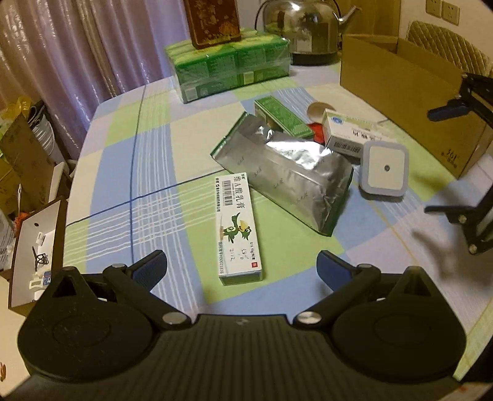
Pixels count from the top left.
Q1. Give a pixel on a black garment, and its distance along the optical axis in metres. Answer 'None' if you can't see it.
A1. None

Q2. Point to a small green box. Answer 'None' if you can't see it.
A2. (282, 117)

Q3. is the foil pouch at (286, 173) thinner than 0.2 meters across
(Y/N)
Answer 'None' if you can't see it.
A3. Y

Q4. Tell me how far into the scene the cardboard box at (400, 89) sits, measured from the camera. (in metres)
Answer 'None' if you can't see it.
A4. roughly 0.299 meters

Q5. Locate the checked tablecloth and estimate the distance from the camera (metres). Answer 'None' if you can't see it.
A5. (116, 173), 0.343 meters

